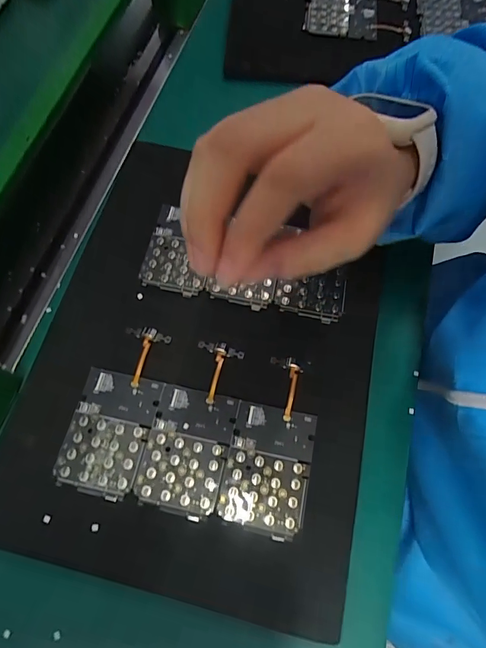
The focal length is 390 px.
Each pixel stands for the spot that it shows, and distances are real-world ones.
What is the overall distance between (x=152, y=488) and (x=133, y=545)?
46mm

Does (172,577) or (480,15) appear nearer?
(172,577)

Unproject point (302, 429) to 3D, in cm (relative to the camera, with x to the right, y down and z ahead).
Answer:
(4.2, 7.4, 27.7)

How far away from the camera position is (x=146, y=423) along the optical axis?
0.27 metres

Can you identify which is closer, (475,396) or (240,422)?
(475,396)

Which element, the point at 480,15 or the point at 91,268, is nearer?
the point at 480,15

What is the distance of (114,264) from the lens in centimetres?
68.7

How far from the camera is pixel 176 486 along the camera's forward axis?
0.26 meters

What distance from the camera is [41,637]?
240 mm

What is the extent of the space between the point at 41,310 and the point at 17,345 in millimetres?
33

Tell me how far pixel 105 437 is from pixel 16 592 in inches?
4.13

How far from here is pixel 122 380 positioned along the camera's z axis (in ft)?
0.94

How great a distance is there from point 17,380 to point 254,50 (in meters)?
0.43

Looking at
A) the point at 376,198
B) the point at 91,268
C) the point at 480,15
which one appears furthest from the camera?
the point at 91,268

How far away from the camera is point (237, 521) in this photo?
0.25 meters

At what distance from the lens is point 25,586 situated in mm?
253

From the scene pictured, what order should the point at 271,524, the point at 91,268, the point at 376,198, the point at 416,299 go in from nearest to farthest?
the point at 376,198 < the point at 271,524 < the point at 416,299 < the point at 91,268

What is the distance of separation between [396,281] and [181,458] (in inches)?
8.27

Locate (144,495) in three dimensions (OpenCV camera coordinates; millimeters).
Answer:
(-64, 111, 258)

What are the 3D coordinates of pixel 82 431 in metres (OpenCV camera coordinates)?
(-0.110, 0.074, 0.271)

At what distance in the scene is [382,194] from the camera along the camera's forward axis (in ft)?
0.52

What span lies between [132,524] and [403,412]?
8.40 inches

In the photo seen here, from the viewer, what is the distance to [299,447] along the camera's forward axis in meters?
0.27
